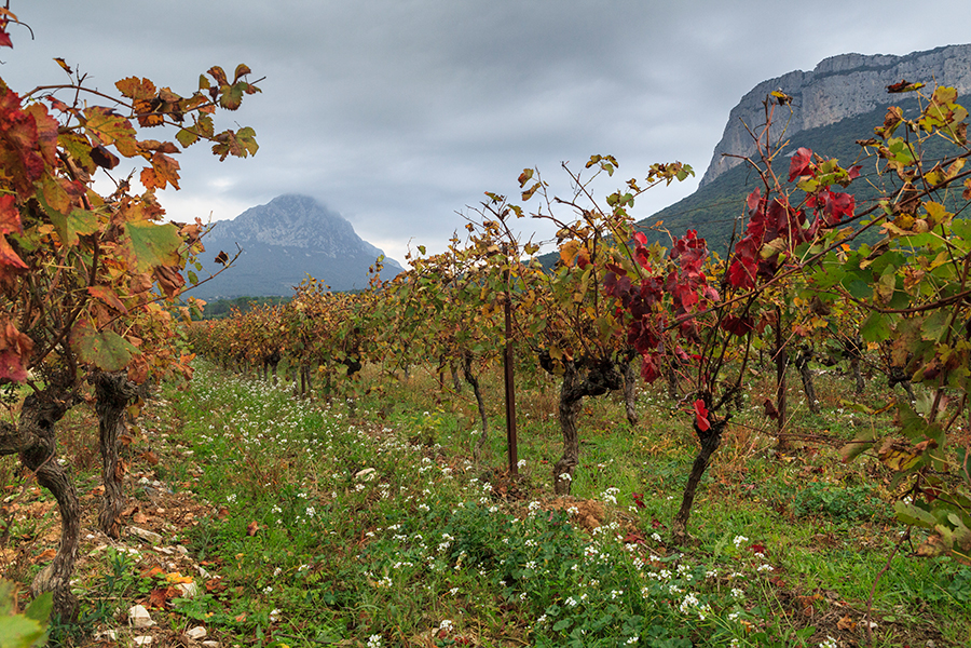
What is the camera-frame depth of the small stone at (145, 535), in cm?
421.5
